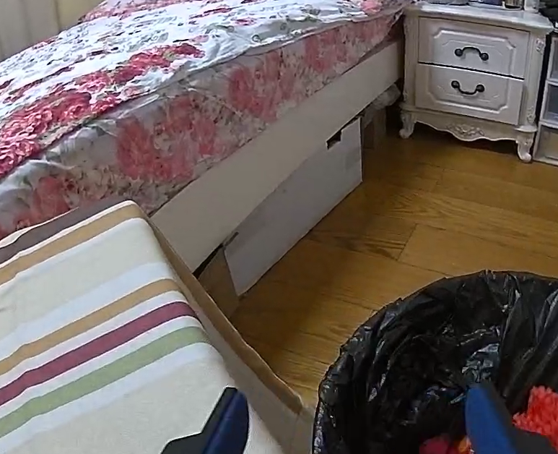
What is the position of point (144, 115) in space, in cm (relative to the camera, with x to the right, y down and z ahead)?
(-21.6, -17.8, 66.6)

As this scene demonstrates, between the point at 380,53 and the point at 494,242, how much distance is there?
0.73m

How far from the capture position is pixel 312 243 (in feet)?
4.16

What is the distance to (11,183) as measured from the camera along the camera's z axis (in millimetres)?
497

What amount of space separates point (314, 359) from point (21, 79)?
1.01 m

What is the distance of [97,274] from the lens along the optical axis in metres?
0.25

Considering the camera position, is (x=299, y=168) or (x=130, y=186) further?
(x=299, y=168)

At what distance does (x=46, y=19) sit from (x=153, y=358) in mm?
3243

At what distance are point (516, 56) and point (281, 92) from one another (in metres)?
0.94

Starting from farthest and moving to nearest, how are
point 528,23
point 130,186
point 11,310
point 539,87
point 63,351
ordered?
1. point 539,87
2. point 528,23
3. point 130,186
4. point 11,310
5. point 63,351

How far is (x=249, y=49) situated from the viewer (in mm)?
856

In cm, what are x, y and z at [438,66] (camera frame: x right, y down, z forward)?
(56.4, -61.0, 149.6)

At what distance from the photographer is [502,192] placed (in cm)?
136.5

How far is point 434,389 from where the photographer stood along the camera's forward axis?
0.28 metres

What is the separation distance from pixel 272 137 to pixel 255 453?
90.0 cm

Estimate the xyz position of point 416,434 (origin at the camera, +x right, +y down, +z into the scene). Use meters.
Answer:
(0.091, 0.142, 0.269)

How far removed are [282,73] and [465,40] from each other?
0.84 meters

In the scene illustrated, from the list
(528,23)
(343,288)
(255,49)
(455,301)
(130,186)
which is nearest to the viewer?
(455,301)

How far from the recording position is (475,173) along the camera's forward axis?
147.2 cm

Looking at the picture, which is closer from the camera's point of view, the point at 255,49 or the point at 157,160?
the point at 157,160

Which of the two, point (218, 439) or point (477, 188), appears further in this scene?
point (477, 188)

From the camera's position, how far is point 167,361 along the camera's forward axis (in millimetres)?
193

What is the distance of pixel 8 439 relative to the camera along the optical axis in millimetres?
168
